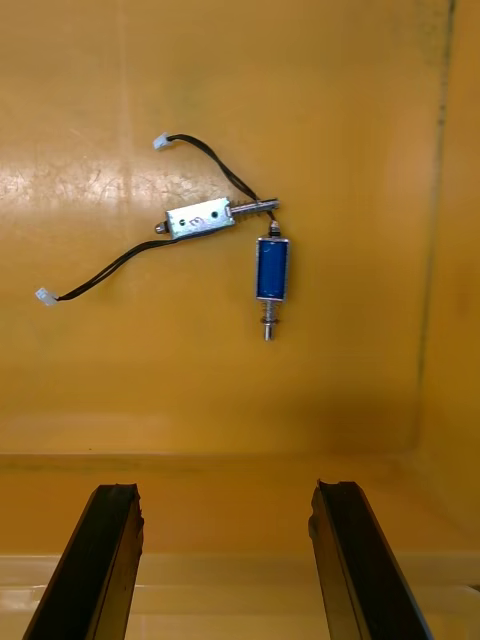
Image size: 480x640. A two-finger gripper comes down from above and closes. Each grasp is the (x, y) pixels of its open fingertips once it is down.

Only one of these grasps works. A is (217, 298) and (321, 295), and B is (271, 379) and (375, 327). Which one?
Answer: A

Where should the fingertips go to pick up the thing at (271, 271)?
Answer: [[233, 290], [305, 291]]

